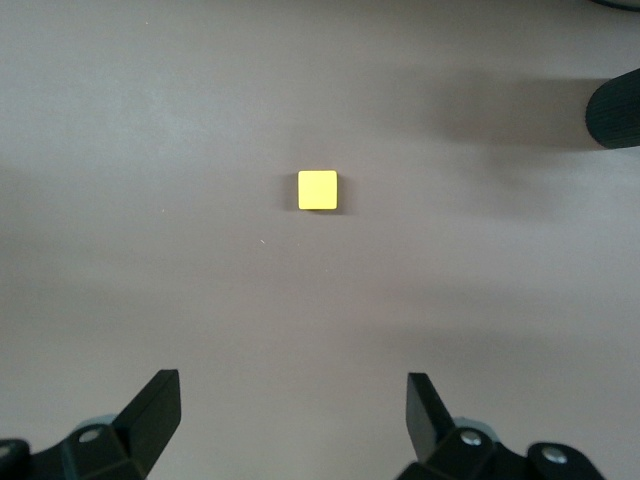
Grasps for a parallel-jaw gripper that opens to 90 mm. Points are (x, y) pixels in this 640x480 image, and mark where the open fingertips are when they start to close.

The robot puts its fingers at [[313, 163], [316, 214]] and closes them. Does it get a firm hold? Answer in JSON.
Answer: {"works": true}

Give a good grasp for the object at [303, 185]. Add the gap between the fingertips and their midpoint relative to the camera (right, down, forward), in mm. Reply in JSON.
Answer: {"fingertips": [[292, 189], [342, 189]], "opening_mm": 69, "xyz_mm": [-7, -72, 534]}

